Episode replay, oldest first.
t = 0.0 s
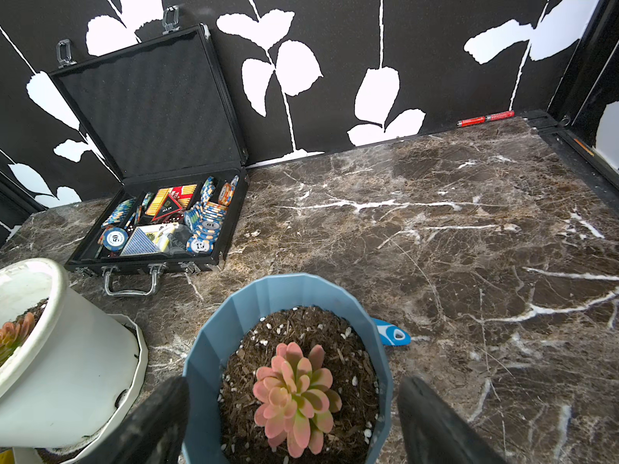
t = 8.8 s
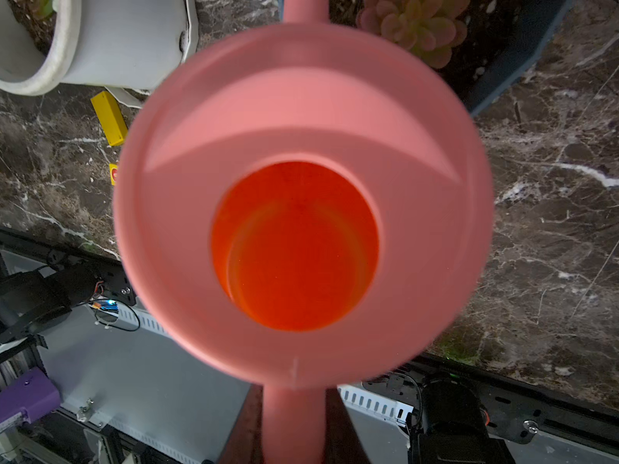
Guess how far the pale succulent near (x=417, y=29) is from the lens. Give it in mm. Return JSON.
{"value_mm": 160}
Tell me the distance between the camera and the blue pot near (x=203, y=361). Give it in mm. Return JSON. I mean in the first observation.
{"value_mm": 183}
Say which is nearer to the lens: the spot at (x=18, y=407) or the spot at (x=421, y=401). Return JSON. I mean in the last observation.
{"value": "spot at (x=421, y=401)"}
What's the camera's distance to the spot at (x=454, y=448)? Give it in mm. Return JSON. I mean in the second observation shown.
{"value_mm": 257}
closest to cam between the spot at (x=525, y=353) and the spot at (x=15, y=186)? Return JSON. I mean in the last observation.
{"value": "spot at (x=525, y=353)"}
